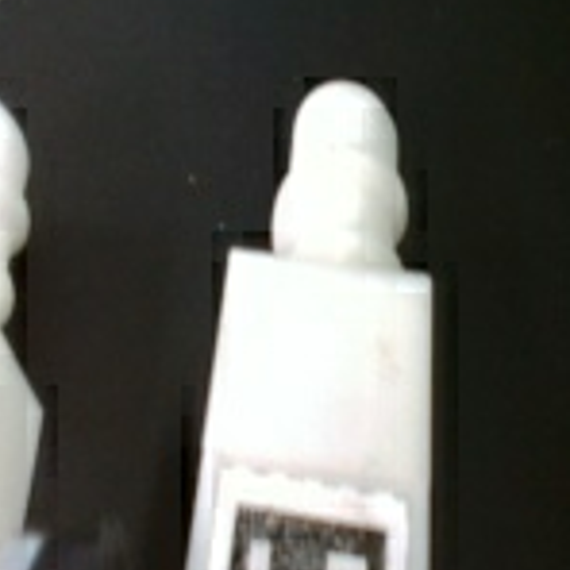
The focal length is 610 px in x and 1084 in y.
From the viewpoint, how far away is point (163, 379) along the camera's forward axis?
0.118 metres

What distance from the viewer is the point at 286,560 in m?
0.075

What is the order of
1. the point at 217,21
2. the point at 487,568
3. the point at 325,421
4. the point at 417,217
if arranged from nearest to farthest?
the point at 325,421
the point at 487,568
the point at 417,217
the point at 217,21

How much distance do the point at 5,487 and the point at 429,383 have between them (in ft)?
0.227

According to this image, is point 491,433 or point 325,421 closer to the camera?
point 325,421

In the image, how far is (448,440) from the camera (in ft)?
0.360

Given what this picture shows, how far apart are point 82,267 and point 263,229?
37 mm

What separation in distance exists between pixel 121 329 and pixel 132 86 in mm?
36

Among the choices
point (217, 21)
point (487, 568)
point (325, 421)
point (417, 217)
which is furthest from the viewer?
point (217, 21)

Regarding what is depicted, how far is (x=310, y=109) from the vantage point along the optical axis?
0.106m

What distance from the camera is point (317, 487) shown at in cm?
7.7

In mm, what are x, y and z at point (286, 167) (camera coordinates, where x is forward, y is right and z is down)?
(131, 0, -14)

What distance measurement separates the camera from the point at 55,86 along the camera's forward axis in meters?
0.144

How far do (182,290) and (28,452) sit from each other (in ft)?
0.103

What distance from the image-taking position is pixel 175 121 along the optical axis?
13.8cm

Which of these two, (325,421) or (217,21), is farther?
(217,21)

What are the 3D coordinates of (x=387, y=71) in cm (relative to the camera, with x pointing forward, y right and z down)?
(13.8, 2.3, -2.8)

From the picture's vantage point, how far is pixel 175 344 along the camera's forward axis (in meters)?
0.120

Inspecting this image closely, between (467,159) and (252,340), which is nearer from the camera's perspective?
(252,340)

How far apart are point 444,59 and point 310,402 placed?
0.251 ft

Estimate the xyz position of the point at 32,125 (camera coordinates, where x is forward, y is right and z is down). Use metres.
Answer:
(0.141, -0.056, -0.020)

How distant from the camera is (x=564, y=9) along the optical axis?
0.140 metres

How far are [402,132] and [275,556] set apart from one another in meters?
0.074
